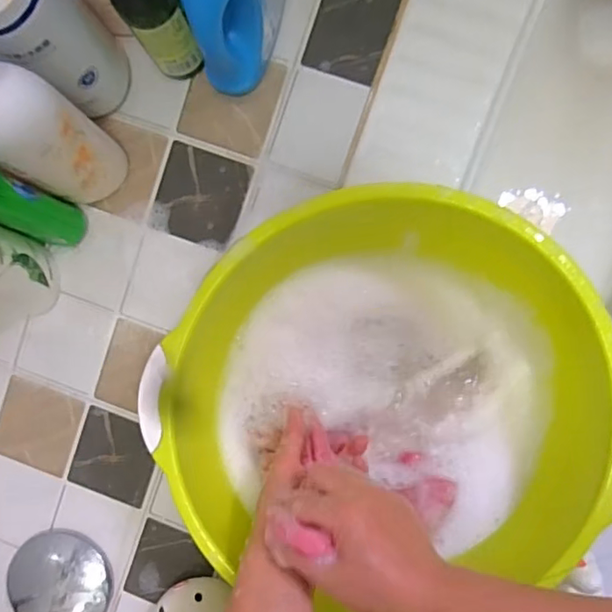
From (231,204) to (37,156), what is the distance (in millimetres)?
194

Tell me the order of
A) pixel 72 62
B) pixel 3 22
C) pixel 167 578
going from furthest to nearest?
1. pixel 167 578
2. pixel 72 62
3. pixel 3 22

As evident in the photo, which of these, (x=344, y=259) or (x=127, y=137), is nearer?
(x=344, y=259)

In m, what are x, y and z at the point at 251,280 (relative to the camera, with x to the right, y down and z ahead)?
(-0.052, -0.018, 0.528)

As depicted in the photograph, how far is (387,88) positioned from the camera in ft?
2.00

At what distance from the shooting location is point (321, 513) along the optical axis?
0.37 meters

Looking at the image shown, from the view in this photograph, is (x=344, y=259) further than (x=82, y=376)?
No

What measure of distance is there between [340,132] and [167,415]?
34.2cm

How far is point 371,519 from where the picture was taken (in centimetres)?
35.7

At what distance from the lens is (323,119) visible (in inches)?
24.19

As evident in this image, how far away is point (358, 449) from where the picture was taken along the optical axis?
0.49 m

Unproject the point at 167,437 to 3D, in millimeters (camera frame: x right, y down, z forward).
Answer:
(-117, 113, 451)

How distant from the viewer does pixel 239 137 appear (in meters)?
0.62

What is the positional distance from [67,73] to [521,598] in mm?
550

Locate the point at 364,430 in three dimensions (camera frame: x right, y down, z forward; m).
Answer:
(0.057, 0.126, 0.533)

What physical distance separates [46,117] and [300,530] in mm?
379

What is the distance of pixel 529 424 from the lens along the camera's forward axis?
1.694ft

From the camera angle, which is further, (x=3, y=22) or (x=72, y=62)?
(x=72, y=62)

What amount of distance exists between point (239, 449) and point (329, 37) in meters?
0.42

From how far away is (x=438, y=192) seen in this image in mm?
444

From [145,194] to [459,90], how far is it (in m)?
0.34

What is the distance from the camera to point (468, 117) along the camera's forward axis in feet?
1.97

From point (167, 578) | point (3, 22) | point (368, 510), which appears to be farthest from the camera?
point (167, 578)
